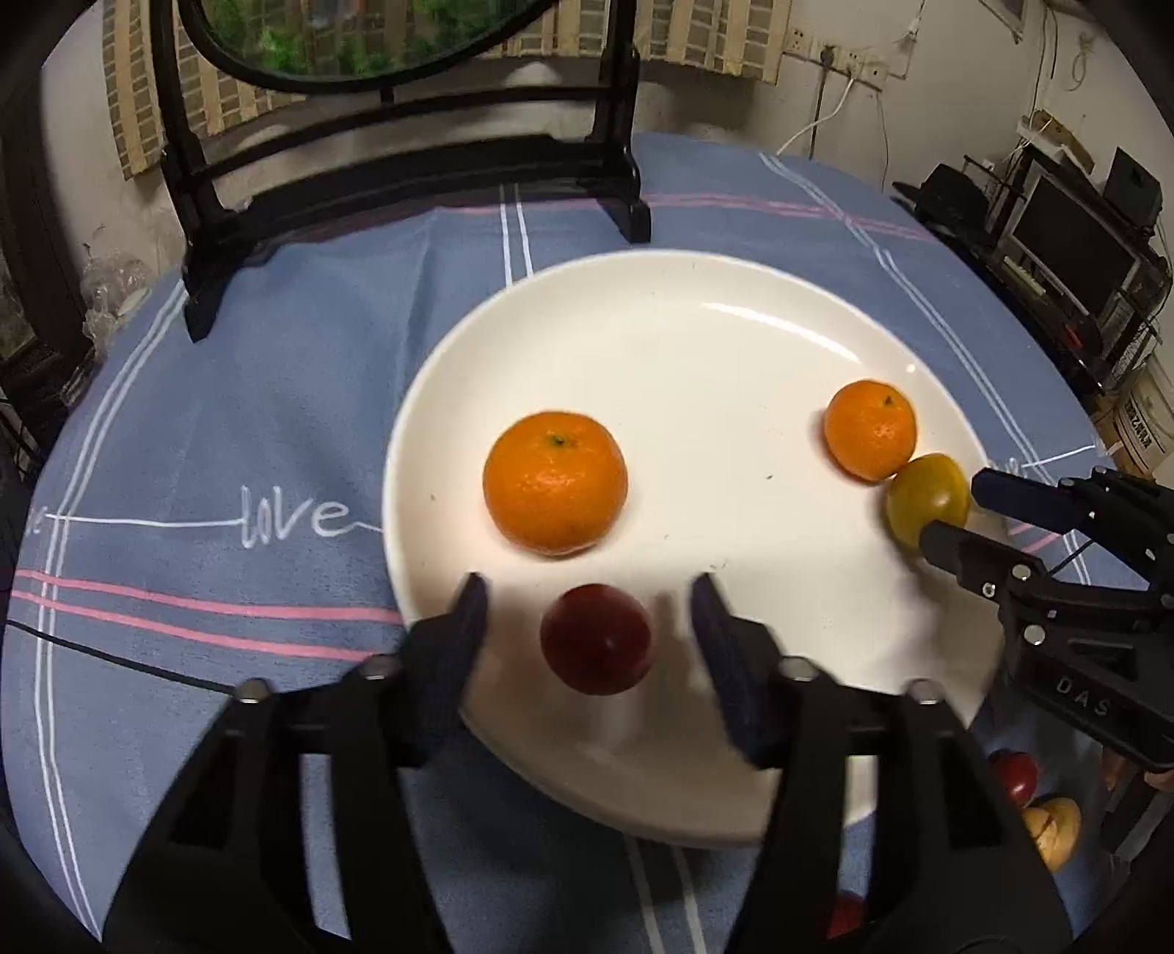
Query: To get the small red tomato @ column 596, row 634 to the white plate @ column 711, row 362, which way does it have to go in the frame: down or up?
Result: up
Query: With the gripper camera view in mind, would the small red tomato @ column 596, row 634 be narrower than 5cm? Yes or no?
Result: yes
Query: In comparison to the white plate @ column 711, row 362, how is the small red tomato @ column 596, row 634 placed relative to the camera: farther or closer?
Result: closer
